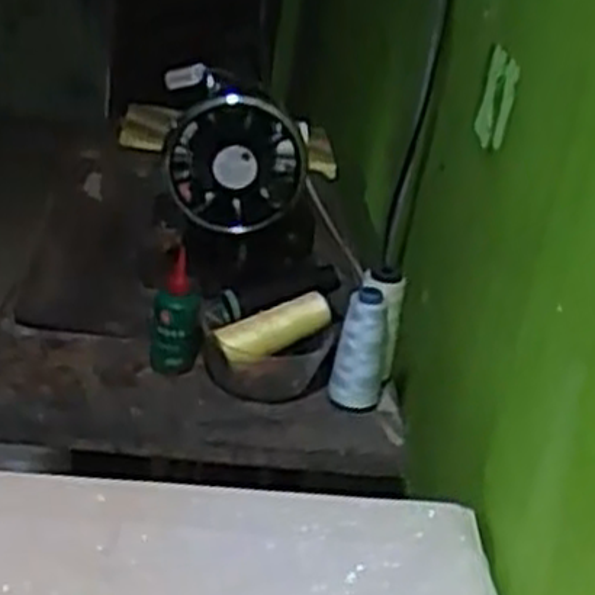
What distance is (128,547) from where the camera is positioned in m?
0.76

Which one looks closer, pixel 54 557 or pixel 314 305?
pixel 54 557

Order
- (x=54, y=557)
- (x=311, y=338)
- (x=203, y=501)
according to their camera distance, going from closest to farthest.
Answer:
(x=54, y=557), (x=203, y=501), (x=311, y=338)

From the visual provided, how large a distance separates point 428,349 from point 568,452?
39.9cm

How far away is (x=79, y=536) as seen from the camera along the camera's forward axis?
760mm

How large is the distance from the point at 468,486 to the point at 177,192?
1.310ft

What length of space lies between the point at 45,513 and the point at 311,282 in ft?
1.14

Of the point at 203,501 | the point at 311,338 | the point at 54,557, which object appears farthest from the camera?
the point at 311,338

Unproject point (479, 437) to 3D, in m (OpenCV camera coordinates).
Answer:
(0.152, 0.117, 0.903)

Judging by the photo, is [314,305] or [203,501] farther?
[314,305]

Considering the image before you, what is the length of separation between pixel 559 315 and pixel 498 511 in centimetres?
17.4

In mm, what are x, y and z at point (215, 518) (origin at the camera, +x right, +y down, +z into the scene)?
(-61, 165, 800)

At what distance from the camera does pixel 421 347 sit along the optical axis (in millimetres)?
1094

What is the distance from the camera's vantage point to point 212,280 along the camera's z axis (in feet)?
3.52

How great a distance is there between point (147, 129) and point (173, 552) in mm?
780

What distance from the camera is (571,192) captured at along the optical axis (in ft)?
2.38

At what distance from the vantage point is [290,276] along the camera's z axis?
1045mm

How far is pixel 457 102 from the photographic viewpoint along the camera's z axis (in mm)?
1017

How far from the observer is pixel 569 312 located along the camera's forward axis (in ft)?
2.30

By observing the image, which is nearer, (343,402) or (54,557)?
(54,557)

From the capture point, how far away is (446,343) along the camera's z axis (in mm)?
1042

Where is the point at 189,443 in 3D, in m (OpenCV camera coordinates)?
(-0.092, 0.124, 0.914)

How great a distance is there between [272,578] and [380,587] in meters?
0.08
